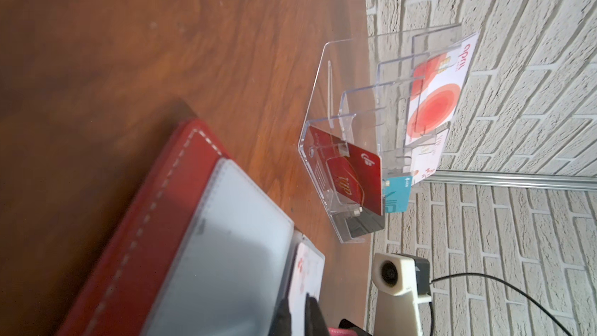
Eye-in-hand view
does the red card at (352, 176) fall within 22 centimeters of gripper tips Yes.
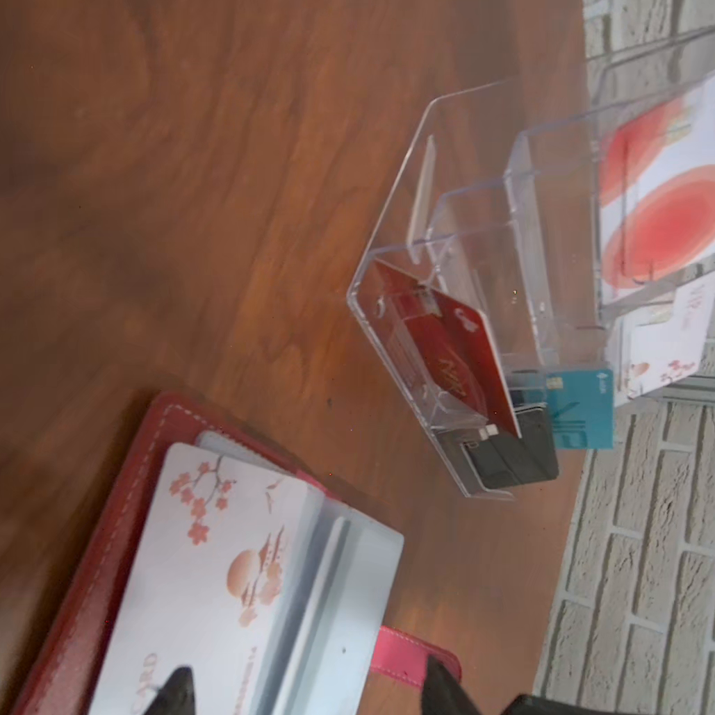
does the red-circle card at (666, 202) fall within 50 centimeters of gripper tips Yes.
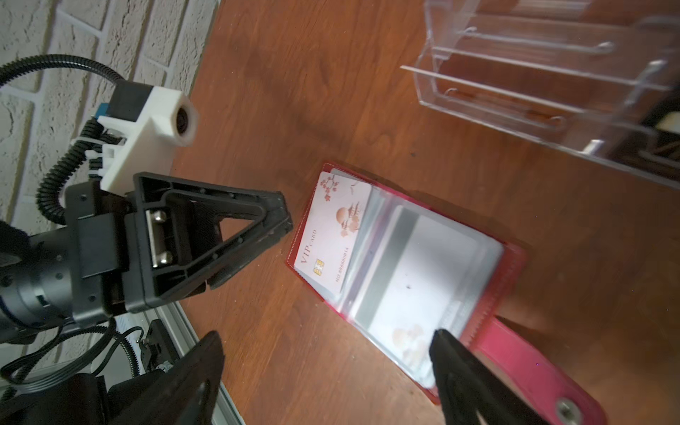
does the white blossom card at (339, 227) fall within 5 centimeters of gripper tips No.
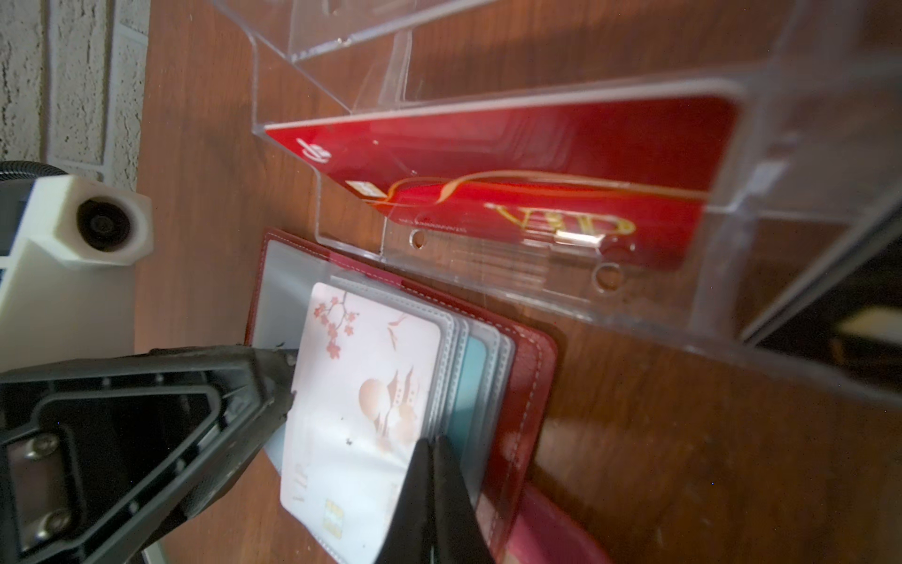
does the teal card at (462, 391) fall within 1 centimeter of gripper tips No.
